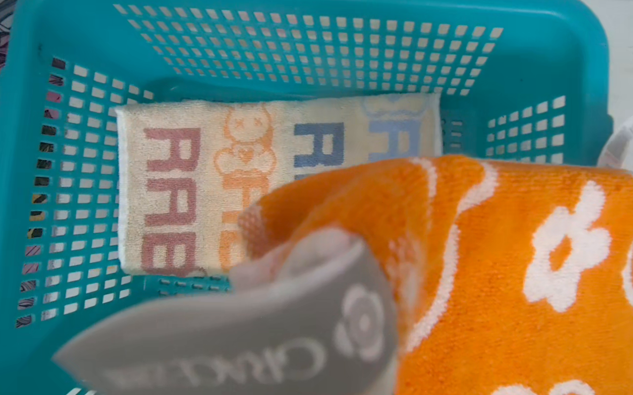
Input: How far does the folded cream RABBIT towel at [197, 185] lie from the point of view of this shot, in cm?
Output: 27.9
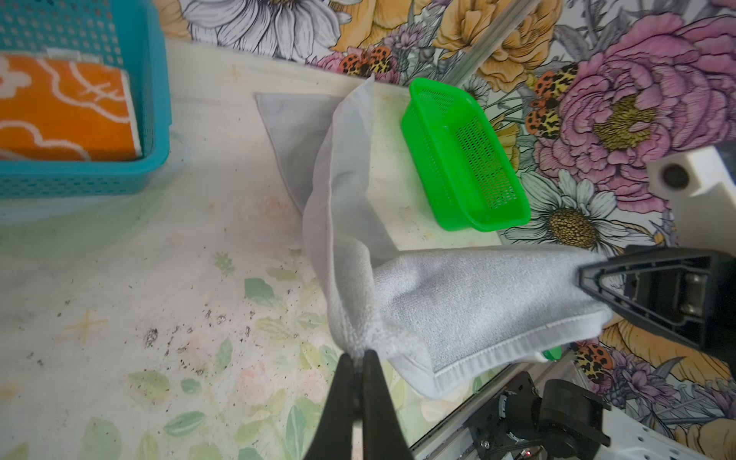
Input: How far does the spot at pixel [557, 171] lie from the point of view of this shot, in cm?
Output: 63.8
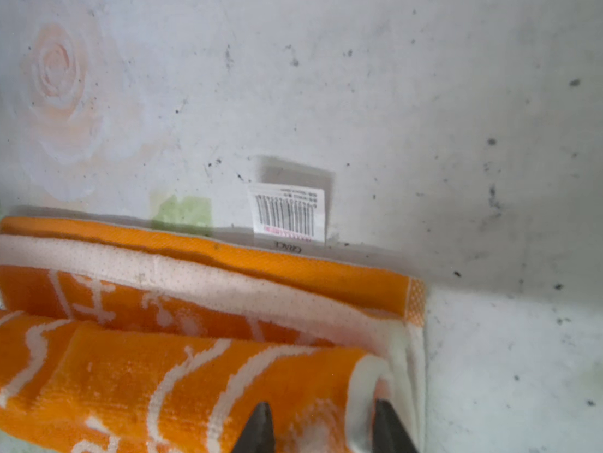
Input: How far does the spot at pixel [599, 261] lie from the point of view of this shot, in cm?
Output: 9.6
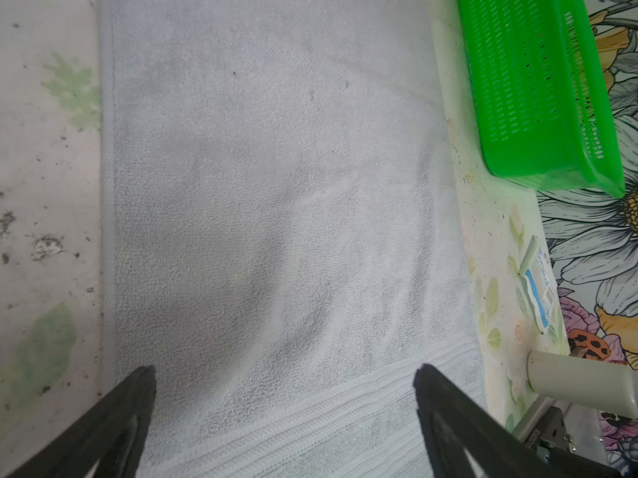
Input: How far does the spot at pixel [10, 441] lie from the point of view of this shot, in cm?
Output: 8.8
